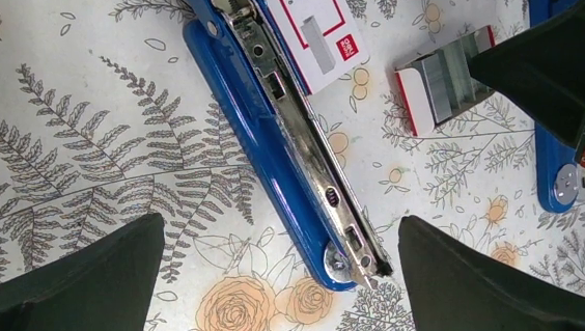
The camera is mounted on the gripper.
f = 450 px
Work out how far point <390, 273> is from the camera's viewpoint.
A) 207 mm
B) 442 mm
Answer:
A
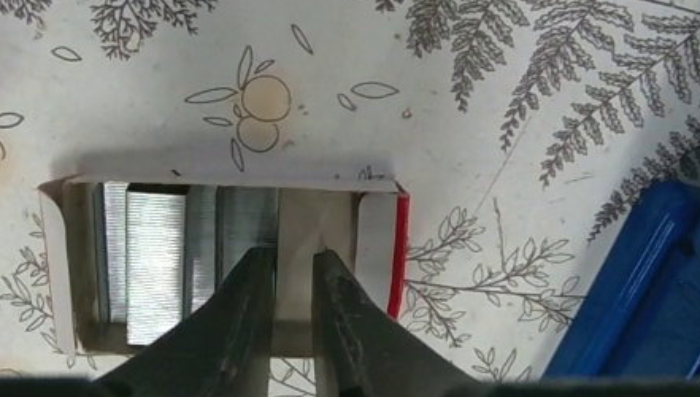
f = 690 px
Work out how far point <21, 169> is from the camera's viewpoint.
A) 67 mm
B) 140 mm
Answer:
B
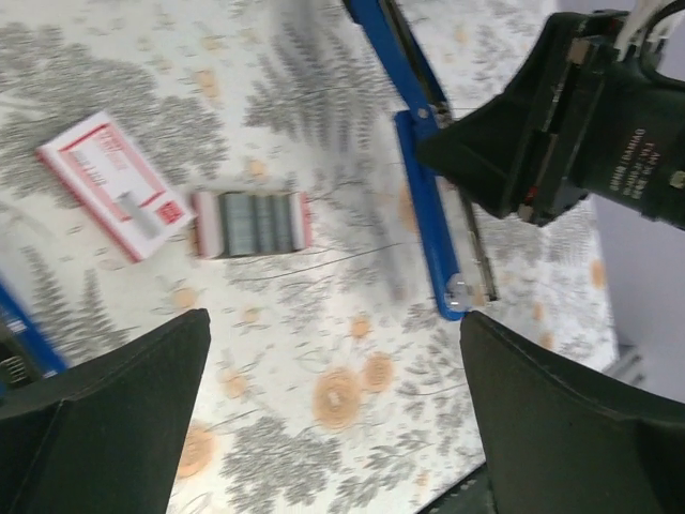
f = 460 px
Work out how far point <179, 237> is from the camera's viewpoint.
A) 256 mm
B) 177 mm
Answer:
A
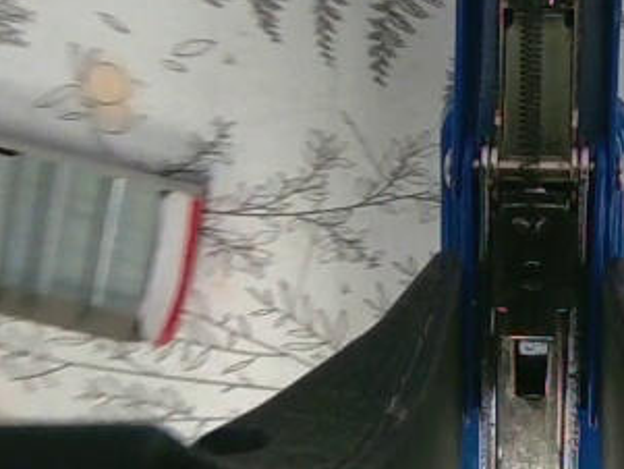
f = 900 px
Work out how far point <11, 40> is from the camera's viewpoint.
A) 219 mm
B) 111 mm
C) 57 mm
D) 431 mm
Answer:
A
